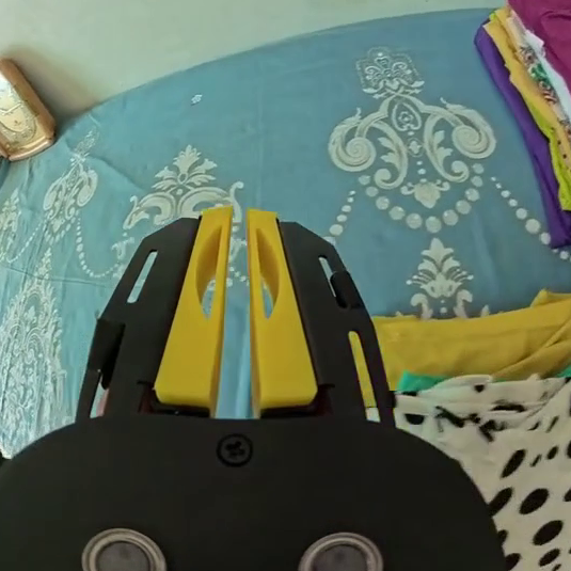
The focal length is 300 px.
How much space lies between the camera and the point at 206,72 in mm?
621

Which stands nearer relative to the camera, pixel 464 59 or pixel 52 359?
pixel 464 59

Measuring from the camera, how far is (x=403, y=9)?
0.476 m

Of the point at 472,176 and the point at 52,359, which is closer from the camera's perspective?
the point at 472,176

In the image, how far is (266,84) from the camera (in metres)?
0.545

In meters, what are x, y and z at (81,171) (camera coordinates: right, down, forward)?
(-0.578, -0.305, 0.675)

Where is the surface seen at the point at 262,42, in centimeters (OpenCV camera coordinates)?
(-3.9, -60.2, 58.5)

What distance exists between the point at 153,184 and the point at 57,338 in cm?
40.7

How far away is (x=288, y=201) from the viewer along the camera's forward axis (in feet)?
1.510

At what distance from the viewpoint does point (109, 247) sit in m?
0.558

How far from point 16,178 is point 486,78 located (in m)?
1.526

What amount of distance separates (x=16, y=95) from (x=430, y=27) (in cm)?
128.7

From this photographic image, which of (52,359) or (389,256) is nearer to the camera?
(389,256)

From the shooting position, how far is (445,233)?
37.7 centimetres

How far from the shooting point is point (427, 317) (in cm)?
36.0

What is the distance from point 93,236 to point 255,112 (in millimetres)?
458

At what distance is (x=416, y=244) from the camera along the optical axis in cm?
38.6

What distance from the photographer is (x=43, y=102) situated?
713 mm

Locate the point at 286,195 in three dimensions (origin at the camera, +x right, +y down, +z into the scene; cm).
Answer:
(0.4, -14.2, 46.4)

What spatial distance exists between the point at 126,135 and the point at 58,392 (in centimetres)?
65.5

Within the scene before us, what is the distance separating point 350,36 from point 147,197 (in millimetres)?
588
